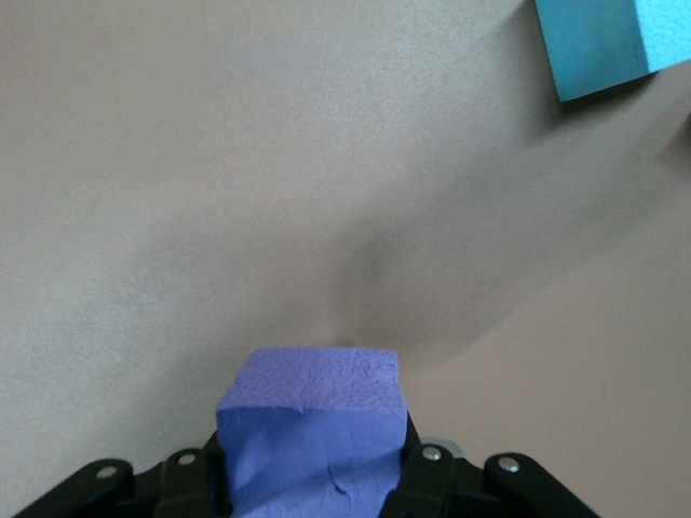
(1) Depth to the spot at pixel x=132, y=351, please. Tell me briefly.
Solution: That's 23.3cm.
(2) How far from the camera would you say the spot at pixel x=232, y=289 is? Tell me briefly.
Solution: Roughly 23.0cm.
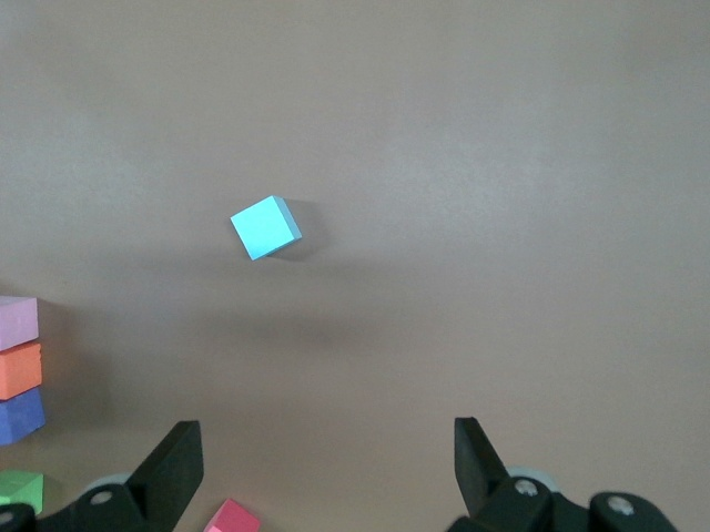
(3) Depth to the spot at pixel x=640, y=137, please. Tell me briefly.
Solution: That's 53.6cm.
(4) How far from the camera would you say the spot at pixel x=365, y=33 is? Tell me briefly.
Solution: Roughly 54.5cm.
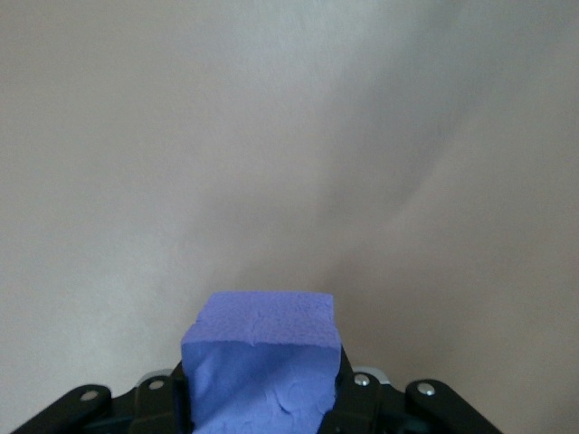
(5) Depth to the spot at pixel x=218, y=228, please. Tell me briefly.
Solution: That's 31.5cm.
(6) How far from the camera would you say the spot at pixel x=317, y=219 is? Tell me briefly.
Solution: Roughly 31.5cm.
